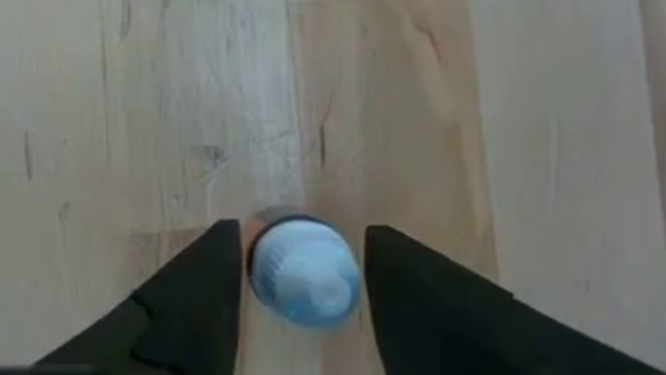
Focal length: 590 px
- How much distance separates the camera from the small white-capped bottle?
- The camera depth at the small white-capped bottle is 9.4 centimeters.
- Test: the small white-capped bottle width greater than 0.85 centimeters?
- yes
